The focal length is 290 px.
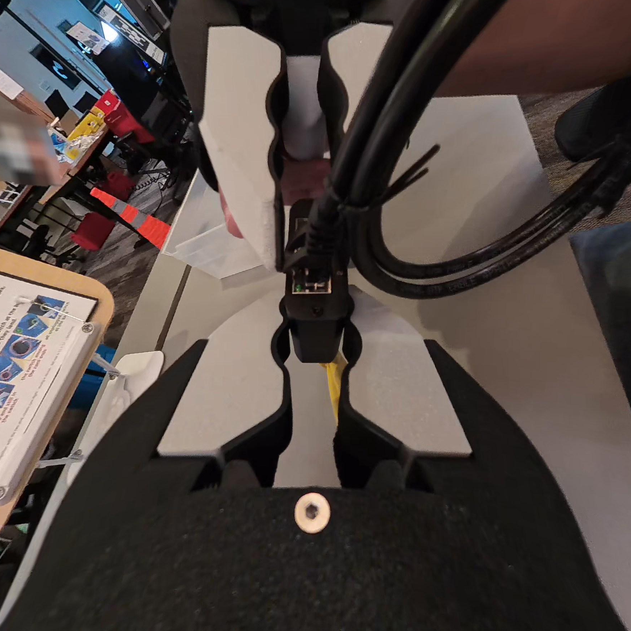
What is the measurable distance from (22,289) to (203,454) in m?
0.490

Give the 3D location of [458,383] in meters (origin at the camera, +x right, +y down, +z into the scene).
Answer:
(0.039, 0.018, 0.078)

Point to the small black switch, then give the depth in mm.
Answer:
(314,302), 94 mm

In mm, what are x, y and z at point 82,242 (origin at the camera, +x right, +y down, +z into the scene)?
(-2958, -936, 3680)

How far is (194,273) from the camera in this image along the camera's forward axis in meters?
0.584

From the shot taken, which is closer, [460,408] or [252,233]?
[460,408]

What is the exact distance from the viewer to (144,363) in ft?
1.720

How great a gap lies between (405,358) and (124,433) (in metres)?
0.075

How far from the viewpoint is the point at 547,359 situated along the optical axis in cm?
21.5

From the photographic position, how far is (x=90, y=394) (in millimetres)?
1803

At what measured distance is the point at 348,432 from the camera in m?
0.072

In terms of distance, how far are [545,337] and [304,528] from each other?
0.249 meters

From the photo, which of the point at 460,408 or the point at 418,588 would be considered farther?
the point at 460,408

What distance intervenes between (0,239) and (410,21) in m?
4.835

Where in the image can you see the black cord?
(458, 276)

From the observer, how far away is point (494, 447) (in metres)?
0.063

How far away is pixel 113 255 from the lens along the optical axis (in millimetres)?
3325

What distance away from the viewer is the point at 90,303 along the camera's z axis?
40.9 centimetres

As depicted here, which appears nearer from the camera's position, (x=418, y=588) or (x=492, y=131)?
(x=418, y=588)
